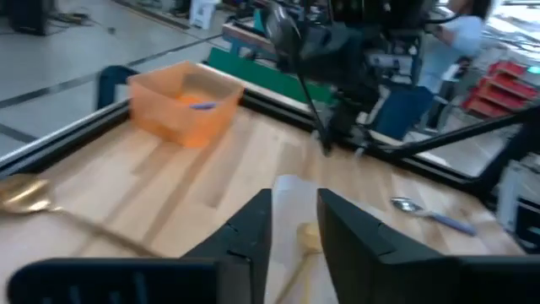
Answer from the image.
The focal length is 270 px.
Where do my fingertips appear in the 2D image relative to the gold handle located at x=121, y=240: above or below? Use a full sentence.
The fingertips appear above the gold handle located at x=121, y=240 in the 2D image.
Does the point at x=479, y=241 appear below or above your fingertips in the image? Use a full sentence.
The point at x=479, y=241 appears below the fingertips in the image.
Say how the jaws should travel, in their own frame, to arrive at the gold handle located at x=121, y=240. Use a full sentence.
To touch the gold handle located at x=121, y=240, the robot must shift its gripper 5.9 inches to the left, 4.2 inches down and 4.4 inches forward.
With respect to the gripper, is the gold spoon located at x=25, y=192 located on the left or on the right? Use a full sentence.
Relative to my fingers, the gold spoon located at x=25, y=192 is on my left.
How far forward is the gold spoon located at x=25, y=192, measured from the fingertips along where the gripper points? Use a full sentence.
Moving straight along its axis, the tool tip reaches the level of the gold spoon located at x=25, y=192 after 4.7 inches.
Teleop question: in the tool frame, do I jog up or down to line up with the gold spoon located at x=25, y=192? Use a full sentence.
In the tool frame, the vertical direction toward the gold spoon located at x=25, y=192 is down.
